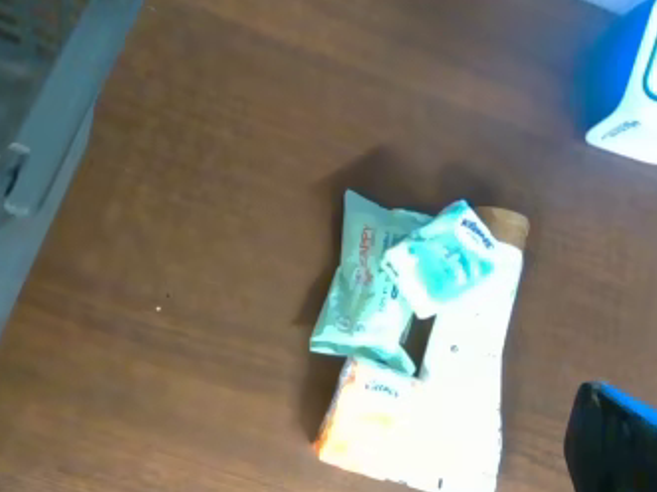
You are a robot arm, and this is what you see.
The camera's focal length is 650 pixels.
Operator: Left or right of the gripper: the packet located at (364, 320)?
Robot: Right.
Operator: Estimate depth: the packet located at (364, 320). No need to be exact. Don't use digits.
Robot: Forty-six centimetres.
